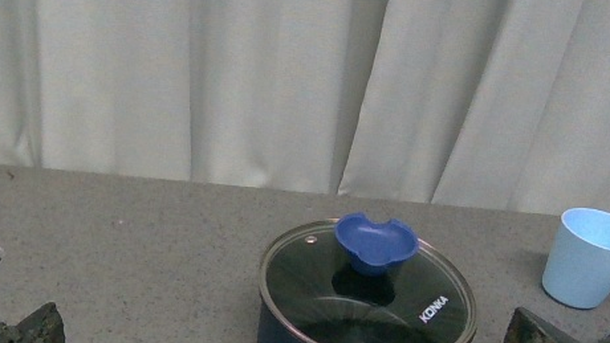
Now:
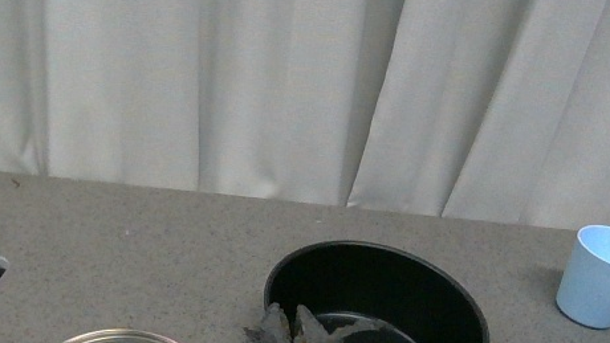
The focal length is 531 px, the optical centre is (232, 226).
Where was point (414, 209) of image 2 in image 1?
[403, 197]
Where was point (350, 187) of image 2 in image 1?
[341, 175]
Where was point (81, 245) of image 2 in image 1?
[76, 235]
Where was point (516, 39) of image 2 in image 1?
[500, 27]
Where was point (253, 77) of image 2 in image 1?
[244, 68]
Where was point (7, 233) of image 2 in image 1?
[2, 224]
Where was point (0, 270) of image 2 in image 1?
out of view
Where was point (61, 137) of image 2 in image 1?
[55, 129]
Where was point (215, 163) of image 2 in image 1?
[207, 154]
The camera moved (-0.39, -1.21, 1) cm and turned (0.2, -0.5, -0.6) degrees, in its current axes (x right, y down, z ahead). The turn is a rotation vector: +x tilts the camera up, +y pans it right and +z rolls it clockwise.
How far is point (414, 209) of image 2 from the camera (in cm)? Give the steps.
In image 1: (403, 197)
Lens distortion: small
Without the rotation = (403, 197) rotated by (-0.2, 0.5, 0.6) degrees = (408, 201)
Parallax in y = 201 − 209 = -8 px, too small to triangulate
Depth ≈ 70.1 cm
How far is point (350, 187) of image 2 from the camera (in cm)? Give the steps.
In image 1: (341, 175)
Lens distortion: small
Without the rotation = (341, 175) rotated by (-0.2, 0.5, 0.6) degrees = (346, 178)
Parallax in y = 178 − 187 = -9 px, too small to triangulate
Depth ≈ 68.9 cm
